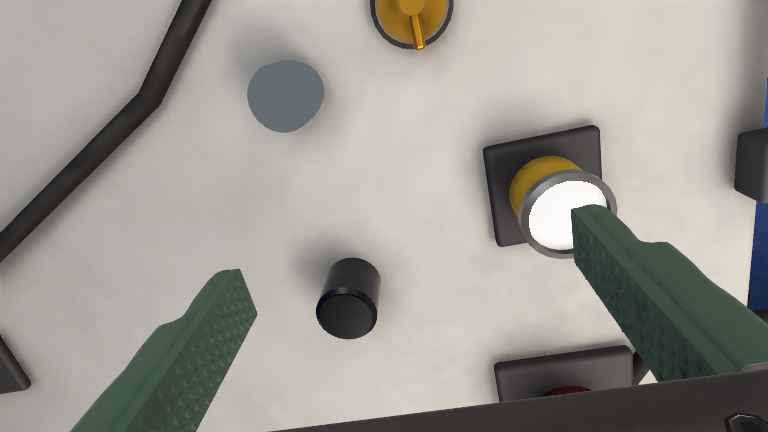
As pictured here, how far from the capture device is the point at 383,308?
43.2cm

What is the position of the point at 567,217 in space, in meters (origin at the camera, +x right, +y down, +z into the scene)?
(0.131, 0.001, 0.320)

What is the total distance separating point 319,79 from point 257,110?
70 millimetres

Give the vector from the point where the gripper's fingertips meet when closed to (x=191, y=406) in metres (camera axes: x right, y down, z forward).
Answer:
(-0.056, 0.032, -0.038)

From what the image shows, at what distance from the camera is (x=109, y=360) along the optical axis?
0.476 meters

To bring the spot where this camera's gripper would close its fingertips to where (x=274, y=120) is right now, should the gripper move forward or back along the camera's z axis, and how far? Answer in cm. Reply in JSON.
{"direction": "forward", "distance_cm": 14.9}

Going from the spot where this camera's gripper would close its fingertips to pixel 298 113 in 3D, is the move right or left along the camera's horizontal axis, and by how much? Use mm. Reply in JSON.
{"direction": "left", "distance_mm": 65}

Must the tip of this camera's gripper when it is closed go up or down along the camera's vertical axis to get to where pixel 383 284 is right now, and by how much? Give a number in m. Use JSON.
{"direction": "down", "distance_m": 0.048}

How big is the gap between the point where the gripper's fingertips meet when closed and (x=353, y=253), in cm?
26.2

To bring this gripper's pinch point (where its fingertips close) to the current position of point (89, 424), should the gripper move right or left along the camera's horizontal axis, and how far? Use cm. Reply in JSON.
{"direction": "left", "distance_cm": 6.9}

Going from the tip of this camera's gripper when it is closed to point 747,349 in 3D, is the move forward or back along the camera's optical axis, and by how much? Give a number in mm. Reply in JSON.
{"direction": "back", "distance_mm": 77}

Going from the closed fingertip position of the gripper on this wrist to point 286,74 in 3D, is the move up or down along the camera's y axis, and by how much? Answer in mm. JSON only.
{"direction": "up", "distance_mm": 111}

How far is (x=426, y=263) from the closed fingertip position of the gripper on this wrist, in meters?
0.263

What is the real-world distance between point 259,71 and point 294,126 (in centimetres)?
4.3

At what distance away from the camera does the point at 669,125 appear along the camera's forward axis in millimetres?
352

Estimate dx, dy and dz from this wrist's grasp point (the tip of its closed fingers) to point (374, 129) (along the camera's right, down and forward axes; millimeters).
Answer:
(-14, -87, 215)

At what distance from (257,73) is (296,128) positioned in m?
0.044

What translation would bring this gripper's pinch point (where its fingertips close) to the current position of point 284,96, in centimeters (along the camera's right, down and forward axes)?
(-7.1, -9.4, 13.8)

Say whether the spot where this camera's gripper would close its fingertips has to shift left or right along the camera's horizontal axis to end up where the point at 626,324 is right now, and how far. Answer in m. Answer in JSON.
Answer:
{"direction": "right", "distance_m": 0.053}

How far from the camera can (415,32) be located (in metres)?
0.296
